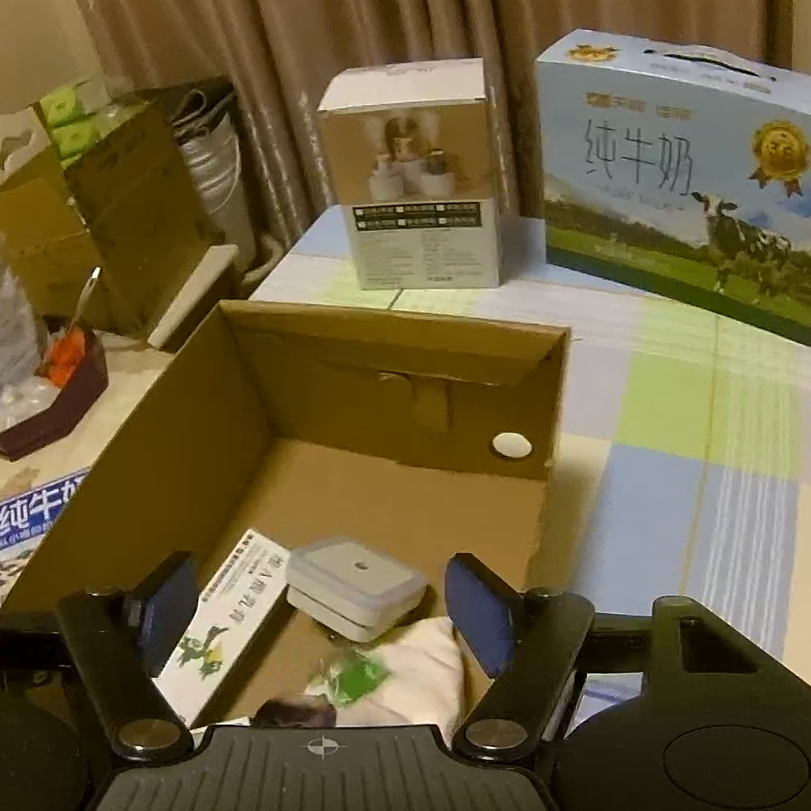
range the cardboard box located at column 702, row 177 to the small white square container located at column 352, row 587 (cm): 39
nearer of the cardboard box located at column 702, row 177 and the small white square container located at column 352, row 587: small white square container
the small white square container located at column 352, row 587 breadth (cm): 7
